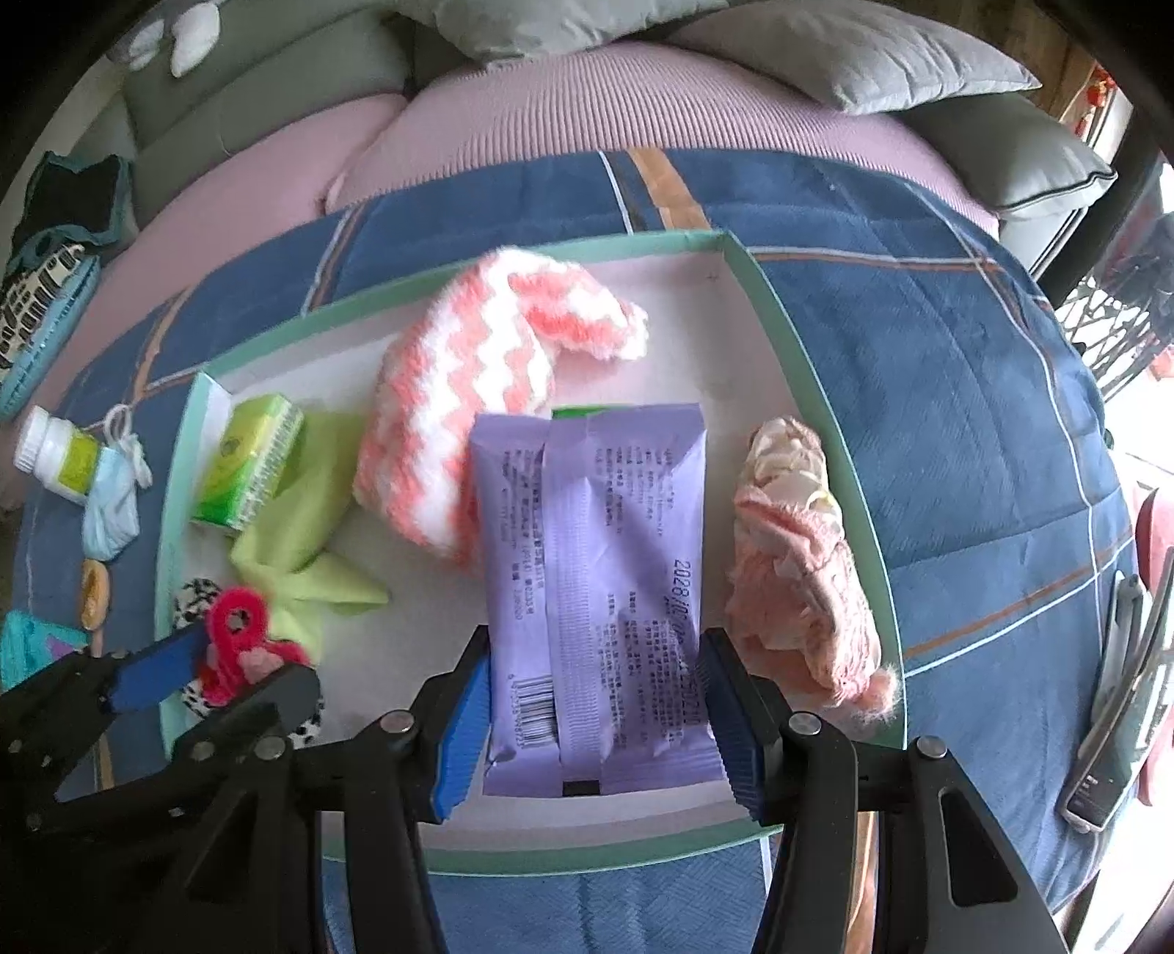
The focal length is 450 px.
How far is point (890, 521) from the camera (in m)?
0.15
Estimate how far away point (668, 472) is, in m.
0.11
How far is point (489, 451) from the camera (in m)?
0.11
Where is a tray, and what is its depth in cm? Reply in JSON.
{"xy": [723, 346], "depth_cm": 18.0}
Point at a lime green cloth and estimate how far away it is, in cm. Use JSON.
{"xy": [279, 558], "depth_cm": 13.0}
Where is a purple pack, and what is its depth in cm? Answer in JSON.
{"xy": [588, 508], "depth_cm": 10.5}
